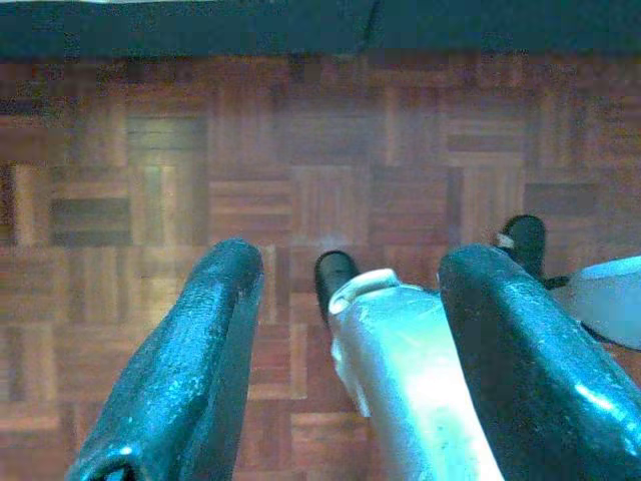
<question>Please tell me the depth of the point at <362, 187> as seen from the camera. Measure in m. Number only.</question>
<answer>0.645</answer>
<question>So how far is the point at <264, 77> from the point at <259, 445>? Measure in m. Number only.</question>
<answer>0.597</answer>
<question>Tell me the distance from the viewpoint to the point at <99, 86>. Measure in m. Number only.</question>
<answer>0.618</answer>
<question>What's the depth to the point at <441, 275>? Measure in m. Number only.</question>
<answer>0.104</answer>
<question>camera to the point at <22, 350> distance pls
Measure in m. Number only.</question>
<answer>0.646</answer>
